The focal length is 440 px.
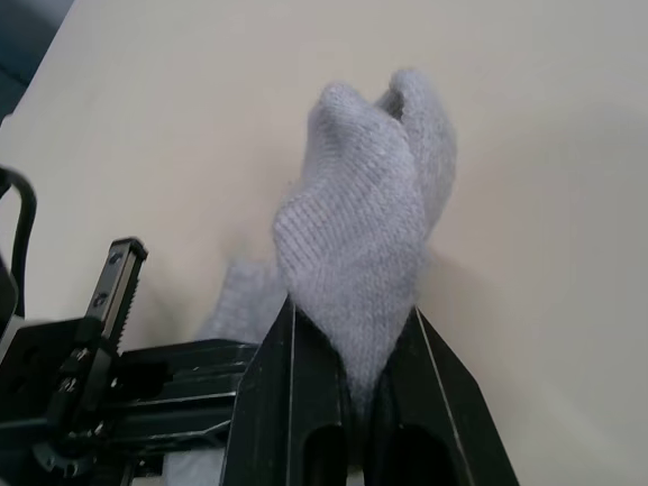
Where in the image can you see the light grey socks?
[367, 221]

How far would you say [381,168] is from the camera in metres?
0.064

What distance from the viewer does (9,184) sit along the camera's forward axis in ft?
0.450

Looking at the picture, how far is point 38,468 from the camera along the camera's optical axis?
0.407 ft

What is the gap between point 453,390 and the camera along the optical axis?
6.1cm

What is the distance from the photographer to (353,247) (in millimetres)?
64

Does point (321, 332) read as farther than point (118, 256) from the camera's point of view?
No

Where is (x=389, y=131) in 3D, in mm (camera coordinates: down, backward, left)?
(-17, -66, -10)

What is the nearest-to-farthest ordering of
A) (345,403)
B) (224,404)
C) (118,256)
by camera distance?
(345,403) → (224,404) → (118,256)

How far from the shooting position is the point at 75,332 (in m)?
0.133

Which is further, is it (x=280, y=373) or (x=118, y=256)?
(x=118, y=256)

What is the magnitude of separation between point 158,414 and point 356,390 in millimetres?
84

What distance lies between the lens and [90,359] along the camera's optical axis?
127mm

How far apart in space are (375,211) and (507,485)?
0.039m

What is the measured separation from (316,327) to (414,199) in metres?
0.024

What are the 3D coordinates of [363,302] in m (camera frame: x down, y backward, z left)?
(0.009, -0.063, -0.006)

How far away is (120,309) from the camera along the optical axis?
0.151 meters
